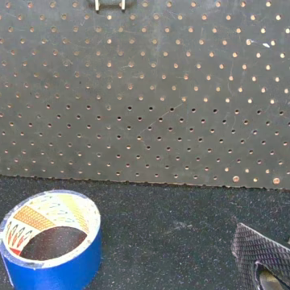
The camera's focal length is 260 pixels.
What's the distance from the claw tips to the tape roll near (49,240)? A rough figure will do. Answer: roughly 203mm
